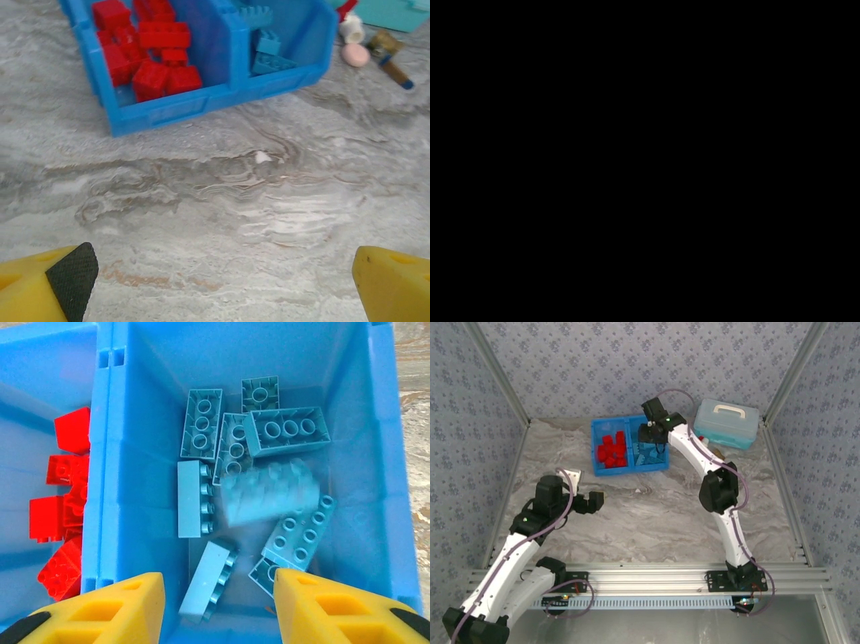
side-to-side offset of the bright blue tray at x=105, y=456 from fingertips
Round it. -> left by 0.06 m
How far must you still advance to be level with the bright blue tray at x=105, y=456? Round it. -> roughly 0.07 m
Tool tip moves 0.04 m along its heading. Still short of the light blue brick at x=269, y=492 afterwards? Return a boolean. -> true
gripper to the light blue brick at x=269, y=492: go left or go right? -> right
